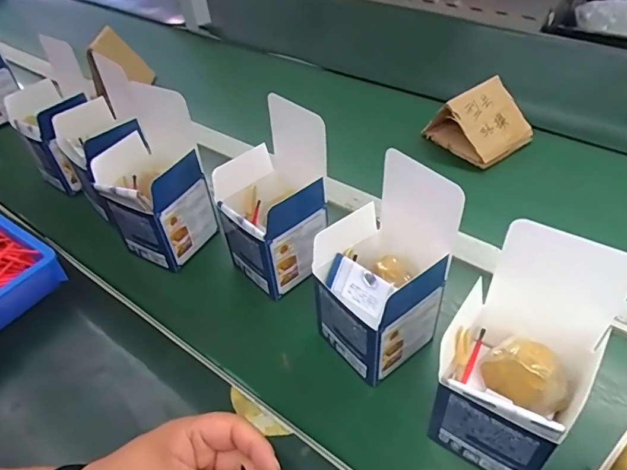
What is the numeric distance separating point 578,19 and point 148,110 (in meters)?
2.347

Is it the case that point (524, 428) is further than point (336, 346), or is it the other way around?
point (336, 346)

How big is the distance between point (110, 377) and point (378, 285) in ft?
0.922

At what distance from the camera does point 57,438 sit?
1.436 ft

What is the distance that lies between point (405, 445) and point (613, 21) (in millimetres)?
2485

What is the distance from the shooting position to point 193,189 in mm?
517

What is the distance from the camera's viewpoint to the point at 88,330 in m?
0.477

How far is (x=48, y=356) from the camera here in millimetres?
467

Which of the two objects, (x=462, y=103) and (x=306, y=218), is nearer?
(x=306, y=218)

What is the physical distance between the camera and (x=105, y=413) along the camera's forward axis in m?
0.448

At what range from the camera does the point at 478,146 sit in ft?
2.054

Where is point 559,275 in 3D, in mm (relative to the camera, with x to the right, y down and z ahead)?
(166, 27, 316)

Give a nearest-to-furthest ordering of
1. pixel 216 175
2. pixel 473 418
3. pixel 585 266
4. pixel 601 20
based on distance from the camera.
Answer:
1. pixel 585 266
2. pixel 473 418
3. pixel 216 175
4. pixel 601 20

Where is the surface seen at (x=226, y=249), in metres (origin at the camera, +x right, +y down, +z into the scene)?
(-0.100, 0.017, 0.538)

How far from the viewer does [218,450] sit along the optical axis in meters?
0.341

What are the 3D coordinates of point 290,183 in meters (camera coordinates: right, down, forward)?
(-0.024, -0.053, 0.484)

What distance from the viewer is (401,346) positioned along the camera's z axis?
412 mm

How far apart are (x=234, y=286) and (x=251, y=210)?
8.7cm

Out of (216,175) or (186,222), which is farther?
(186,222)

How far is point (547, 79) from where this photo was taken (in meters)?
0.777

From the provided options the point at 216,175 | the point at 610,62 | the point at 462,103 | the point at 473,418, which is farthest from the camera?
the point at 610,62

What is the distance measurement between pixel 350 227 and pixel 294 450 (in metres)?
0.192

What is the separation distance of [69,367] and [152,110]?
31.5 cm
